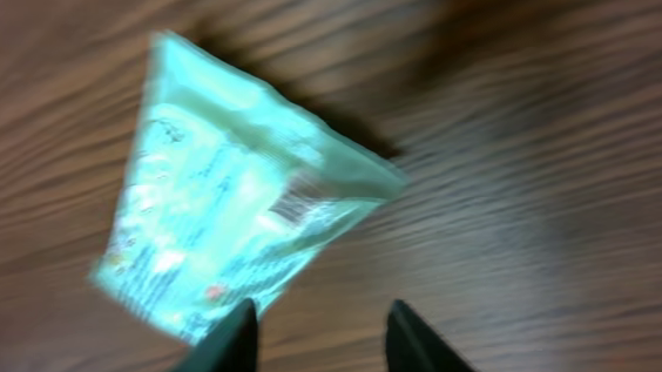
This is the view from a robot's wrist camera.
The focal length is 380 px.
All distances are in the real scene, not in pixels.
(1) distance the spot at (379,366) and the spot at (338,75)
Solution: 6.0 in
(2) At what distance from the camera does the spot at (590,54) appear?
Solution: 4.1 in
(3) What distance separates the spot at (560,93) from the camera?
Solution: 4.3 in
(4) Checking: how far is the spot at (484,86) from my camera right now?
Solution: 4.5 in
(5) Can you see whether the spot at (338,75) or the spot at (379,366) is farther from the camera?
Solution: the spot at (379,366)
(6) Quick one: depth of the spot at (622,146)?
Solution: 4.5 in
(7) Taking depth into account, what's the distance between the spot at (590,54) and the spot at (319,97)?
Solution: 3.1 in
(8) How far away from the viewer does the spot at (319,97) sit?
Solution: 5.0 in
